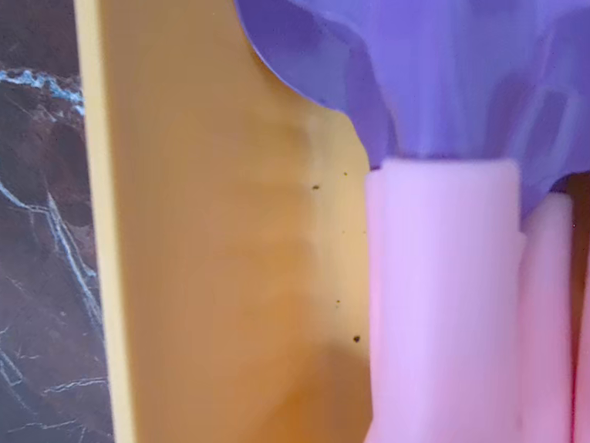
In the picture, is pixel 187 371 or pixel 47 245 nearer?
pixel 187 371

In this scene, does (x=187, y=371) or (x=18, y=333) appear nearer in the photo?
(x=187, y=371)

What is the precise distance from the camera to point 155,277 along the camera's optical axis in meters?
0.125

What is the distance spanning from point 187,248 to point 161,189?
0.014 metres

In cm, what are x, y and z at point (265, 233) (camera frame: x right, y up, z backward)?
(-0.6, -0.4, -15.1)

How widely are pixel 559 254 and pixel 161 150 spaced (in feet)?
0.299

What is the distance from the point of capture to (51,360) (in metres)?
0.239

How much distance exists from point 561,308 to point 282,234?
0.080 meters

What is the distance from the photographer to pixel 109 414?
0.224m

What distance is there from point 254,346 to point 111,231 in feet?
0.154

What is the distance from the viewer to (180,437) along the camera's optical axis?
0.128 meters

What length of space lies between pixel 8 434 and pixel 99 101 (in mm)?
193

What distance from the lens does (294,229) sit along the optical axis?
0.159 metres

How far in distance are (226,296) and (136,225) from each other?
2.9 centimetres

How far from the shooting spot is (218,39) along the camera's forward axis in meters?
0.138

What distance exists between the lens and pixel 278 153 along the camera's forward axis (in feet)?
0.509

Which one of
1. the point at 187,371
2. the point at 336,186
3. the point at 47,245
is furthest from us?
the point at 47,245

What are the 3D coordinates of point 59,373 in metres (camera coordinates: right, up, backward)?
(-0.089, -0.058, -0.237)

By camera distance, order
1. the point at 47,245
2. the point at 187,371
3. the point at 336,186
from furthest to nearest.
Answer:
the point at 47,245
the point at 336,186
the point at 187,371

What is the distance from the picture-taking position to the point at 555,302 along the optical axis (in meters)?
0.109

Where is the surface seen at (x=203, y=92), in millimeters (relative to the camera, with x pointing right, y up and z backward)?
(-19, 27, -134)

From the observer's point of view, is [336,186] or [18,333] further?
[18,333]

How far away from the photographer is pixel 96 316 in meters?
0.224
